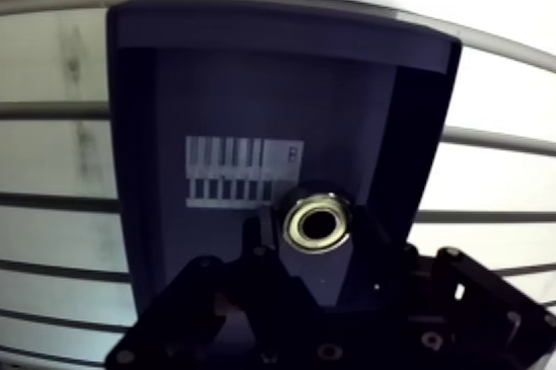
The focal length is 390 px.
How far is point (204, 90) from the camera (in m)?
0.152
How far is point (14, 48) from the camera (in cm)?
14.1
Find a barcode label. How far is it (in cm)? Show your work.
Position in the image: (244, 171)
Edges: (185, 171), (298, 175)
Size in pixels = √((298 - 185)² + (175 - 171)²) = 113 px
Physical size ≈ 5.0 cm
Distance from the camera = focal length × physical size / size in pixels = 390 × 5.0 / 113 = 17.3 cm
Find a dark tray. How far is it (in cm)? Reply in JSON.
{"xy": [129, 141], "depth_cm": 13.9}
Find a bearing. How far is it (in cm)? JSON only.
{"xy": [319, 222], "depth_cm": 18.0}
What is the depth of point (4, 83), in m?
0.148
